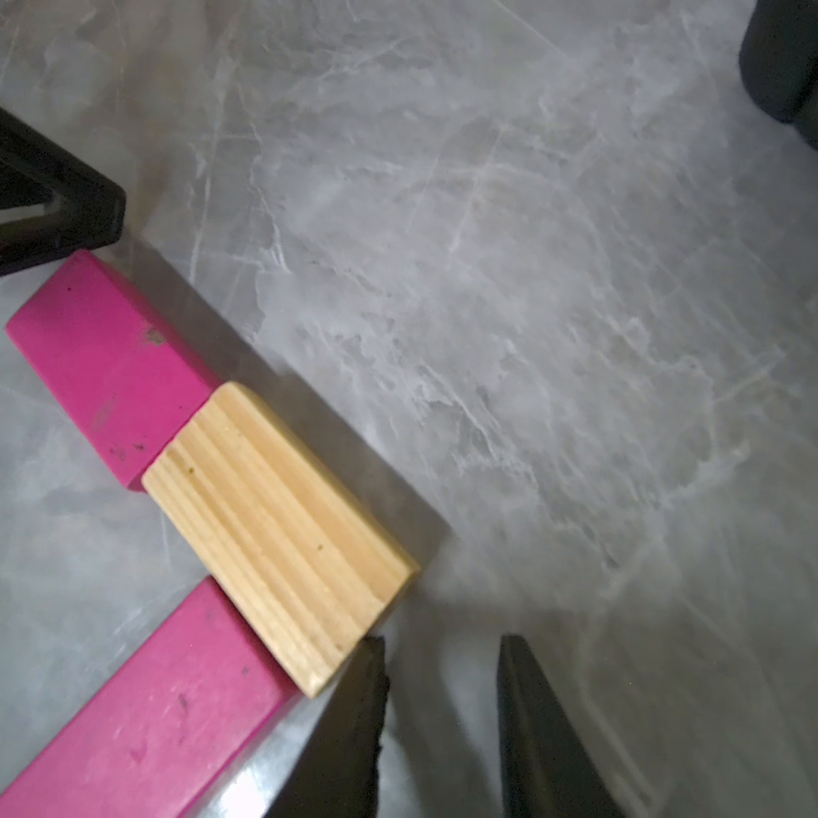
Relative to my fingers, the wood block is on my left.
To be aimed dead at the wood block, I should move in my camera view up.
